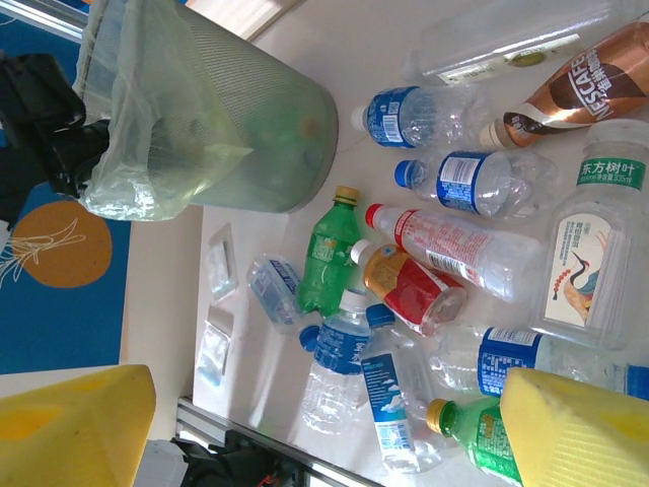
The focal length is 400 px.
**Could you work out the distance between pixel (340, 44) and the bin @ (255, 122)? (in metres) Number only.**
0.220

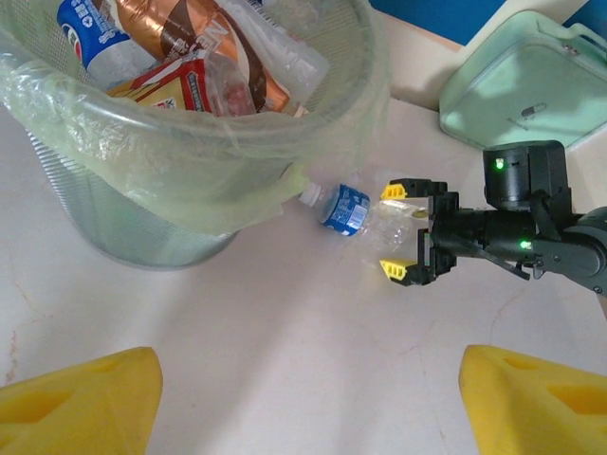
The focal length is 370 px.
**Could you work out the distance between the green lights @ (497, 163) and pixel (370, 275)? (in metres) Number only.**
0.229

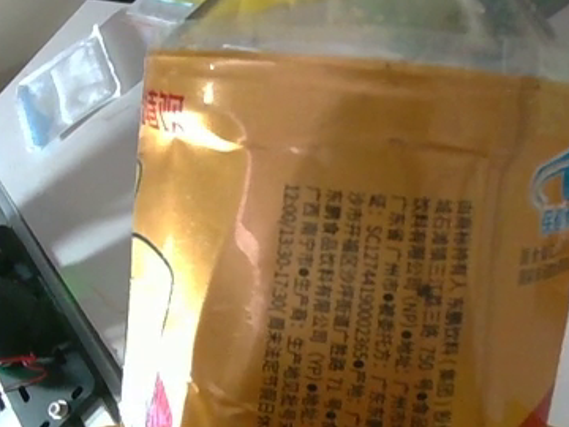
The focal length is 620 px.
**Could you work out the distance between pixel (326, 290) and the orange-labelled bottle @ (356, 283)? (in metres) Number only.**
0.003

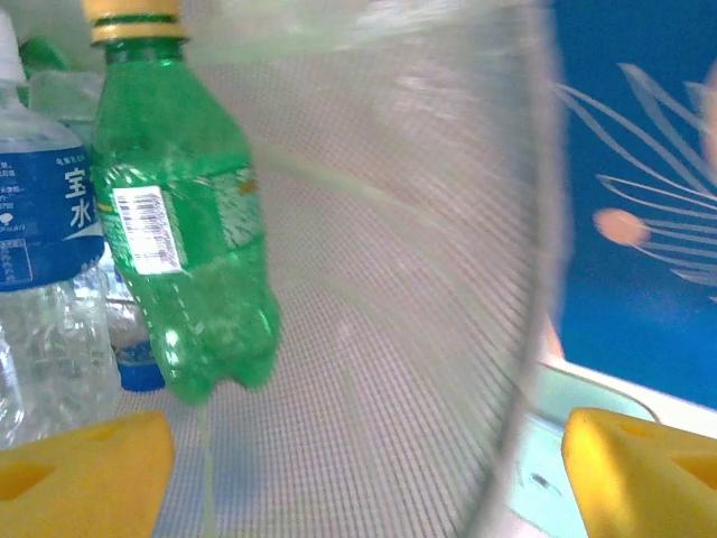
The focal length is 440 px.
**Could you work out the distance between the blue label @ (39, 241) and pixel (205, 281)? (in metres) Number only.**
0.055

